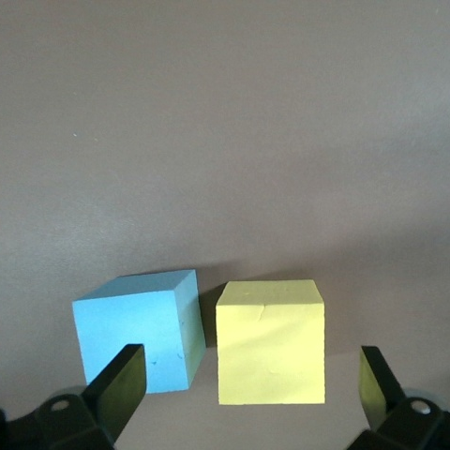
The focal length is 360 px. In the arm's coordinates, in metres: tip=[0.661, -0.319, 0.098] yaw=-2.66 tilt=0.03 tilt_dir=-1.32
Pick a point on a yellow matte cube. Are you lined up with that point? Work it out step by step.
Yellow matte cube: at (268, 321)
Spot straight below the gripper: (256, 335)
Offset right in the image ≈ 0.007 m
Offset up in the image ≈ 0.009 m
Image right, in the arm's axes = (cos(yaw), sin(yaw)) = (cos(-2.66), sin(-2.66)) = (-0.886, -0.463)
Image up, in the arm's axes = (-sin(yaw), cos(yaw)) = (0.463, -0.886)
Move = offset right × image right + offset up × image up = 0.007 × (-0.886, -0.463) + 0.009 × (0.463, -0.886) = (-0.002, -0.011) m
New position = tip + move = (0.661, -0.319) + (-0.002, -0.011) = (0.659, -0.330) m
Length of the move = √((-0.002)² + (-0.011)²) = 0.011 m
Lined up (within 0.02 m)? 0.011 < 0.02, so yes
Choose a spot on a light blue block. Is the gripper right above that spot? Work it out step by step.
Light blue block: at (150, 309)
Spot straight below the gripper: (256, 335)
Offset right in the image ≈ -0.060 m
Offset up in the image ≈ 0.015 m
Image right, in the arm's axes = (cos(yaw), sin(yaw)) = (cos(-2.66), sin(-2.66)) = (-0.886, -0.463)
Image up, in the arm's axes = (-sin(yaw), cos(yaw)) = (0.463, -0.886)
Move = offset right × image right + offset up × image up = -0.060 × (-0.886, -0.463) + 0.015 × (0.463, -0.886) = (0.060, 0.014) m
New position = tip + move = (0.661, -0.319) + (0.060, 0.014) = (0.721, -0.305) m
Length of the move = √(0.060² + 0.014²) = 0.062 m
Lined up (within 0.02 m)? 0.062 ≥ 0.02, so no
